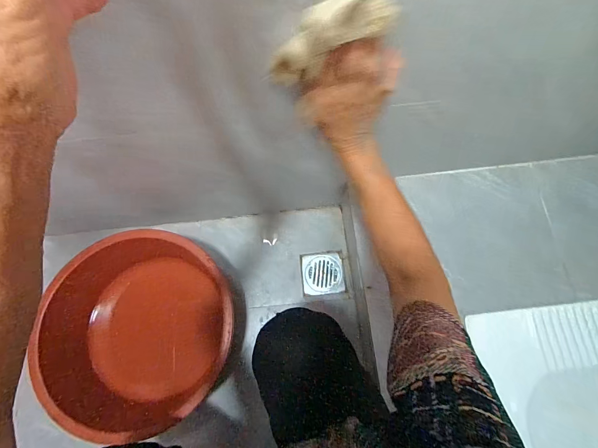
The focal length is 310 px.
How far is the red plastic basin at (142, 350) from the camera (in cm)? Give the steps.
Edges: (130, 230), (130, 442)
True size ≈ 44.9 cm
Size in the image = 442 - 230 = 212 px
Distance = focal length * true size / size in the image = 310 * 44.9 / 212 = 65.7 cm
